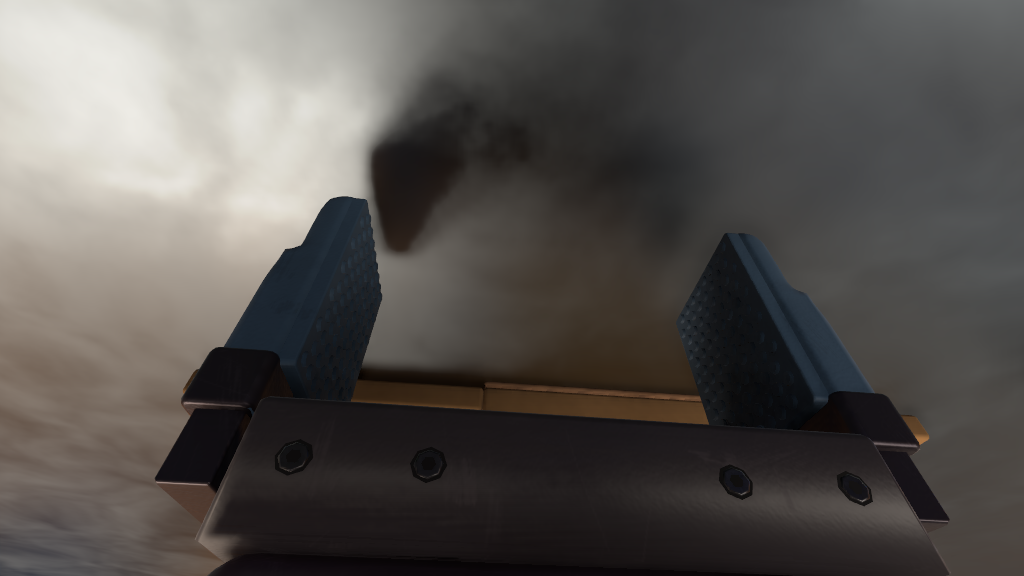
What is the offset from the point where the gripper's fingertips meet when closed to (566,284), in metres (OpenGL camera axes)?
(0.010, -0.005, -0.023)

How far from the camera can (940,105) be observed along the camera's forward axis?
0.110 metres

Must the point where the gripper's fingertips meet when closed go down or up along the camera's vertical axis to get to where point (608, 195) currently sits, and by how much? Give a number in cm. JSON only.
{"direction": "up", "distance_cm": 2.1}

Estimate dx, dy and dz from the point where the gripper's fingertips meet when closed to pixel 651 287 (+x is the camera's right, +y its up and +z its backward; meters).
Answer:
(0.040, -0.006, -0.023)

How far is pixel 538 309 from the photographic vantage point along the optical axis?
163 mm

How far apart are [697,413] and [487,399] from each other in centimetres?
9.1

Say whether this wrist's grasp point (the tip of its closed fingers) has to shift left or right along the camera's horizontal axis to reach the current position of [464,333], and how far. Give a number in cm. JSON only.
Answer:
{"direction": "left", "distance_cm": 2.7}

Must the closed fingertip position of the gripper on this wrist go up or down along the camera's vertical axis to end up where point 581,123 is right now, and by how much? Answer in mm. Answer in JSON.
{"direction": "up", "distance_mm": 36}

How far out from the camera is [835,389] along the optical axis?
3.34 inches

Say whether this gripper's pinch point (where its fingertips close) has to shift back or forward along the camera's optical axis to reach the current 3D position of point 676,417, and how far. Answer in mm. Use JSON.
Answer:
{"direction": "forward", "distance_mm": 60}

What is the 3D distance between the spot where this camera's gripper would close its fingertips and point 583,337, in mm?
53

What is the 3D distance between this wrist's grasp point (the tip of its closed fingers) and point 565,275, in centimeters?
2.2

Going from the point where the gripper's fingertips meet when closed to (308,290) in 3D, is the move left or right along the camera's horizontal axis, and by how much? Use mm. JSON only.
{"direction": "left", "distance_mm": 49}

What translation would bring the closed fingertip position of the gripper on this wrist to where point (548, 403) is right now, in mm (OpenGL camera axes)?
(7, -55, -59)

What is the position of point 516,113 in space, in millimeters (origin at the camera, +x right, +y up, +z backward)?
(1, 44, -112)

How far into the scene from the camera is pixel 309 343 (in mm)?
83

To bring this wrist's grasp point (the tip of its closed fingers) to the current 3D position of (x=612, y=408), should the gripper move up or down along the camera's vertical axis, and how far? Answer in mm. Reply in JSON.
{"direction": "down", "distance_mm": 58}

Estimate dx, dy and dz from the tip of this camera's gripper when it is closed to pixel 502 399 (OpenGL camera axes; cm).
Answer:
(-1.2, -5.3, -5.8)
